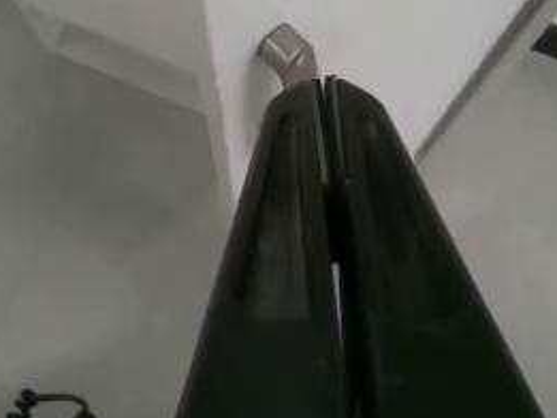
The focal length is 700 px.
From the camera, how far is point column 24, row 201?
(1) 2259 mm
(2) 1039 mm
2
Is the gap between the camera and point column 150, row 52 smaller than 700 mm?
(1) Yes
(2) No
2
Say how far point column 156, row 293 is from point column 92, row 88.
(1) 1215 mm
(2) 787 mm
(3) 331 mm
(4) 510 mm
3
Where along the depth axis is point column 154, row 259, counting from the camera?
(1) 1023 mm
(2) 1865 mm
1
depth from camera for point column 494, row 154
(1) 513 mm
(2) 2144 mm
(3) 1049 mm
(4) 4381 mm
3
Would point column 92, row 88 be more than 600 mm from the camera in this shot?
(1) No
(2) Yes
2
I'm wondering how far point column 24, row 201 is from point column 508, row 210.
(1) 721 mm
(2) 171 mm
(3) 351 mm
1
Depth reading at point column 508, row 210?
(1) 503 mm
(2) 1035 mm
2
